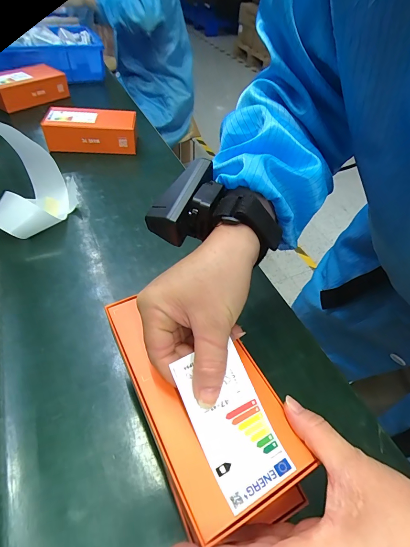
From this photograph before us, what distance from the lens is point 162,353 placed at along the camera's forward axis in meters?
0.198

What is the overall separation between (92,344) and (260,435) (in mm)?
237

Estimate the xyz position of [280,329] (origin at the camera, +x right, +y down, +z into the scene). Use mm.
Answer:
(97, 72, 383)

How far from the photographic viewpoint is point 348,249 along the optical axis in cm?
44.4

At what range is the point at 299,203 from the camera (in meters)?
0.247

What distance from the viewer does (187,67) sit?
1172 millimetres

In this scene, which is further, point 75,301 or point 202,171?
point 75,301

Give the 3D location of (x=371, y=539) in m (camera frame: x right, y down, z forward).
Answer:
(0.085, 0.136, 0.152)

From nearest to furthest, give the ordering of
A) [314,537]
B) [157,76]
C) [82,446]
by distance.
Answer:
[314,537] → [82,446] → [157,76]

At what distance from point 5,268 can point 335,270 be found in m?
0.504

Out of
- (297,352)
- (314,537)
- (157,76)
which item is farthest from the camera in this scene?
(157,76)

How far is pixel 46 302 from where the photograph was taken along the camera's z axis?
397 millimetres

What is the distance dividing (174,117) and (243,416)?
49.54 inches

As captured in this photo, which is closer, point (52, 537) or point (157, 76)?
point (52, 537)

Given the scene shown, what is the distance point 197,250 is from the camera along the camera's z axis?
214 mm

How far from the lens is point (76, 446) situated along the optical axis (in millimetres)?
288

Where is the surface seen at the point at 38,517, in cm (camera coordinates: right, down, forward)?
(-13.9, 20.4, 24.9)

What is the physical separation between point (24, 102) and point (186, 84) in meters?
0.682

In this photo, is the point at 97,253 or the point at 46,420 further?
the point at 97,253

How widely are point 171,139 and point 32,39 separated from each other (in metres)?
0.562

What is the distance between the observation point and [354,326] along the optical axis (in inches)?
17.24

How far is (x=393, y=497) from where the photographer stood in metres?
0.164

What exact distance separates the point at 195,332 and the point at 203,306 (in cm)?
1.8
